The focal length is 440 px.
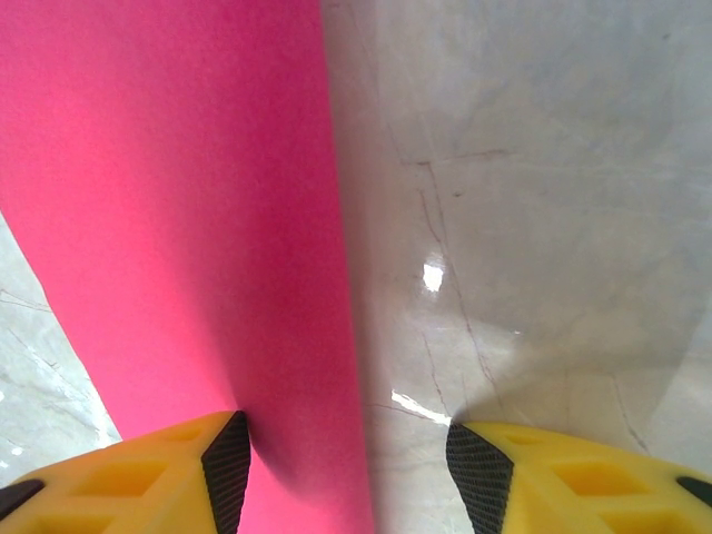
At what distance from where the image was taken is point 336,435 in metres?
0.096

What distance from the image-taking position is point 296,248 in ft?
0.246

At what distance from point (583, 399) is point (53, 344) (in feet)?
0.445

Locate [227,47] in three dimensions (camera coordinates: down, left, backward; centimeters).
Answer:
(-3.1, 1.7, -6.1)

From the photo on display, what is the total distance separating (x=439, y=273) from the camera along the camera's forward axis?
2.79 inches

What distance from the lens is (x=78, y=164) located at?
84mm

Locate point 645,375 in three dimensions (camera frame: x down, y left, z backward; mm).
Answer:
(17, -46, -68)

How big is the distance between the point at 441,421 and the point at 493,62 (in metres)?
0.066

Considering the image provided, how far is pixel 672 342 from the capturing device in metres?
0.064

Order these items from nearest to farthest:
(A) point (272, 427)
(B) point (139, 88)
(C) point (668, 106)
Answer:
(C) point (668, 106)
(B) point (139, 88)
(A) point (272, 427)

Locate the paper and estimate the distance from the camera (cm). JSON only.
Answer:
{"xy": [167, 223], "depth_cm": 8.2}

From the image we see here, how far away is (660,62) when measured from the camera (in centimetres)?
4.8

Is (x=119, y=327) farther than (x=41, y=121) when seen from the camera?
Yes

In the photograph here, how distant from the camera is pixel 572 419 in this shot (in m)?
0.077

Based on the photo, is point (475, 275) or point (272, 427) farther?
point (272, 427)

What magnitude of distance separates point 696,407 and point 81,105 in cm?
11.4

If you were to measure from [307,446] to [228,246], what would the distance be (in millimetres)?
49

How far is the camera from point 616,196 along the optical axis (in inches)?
2.22
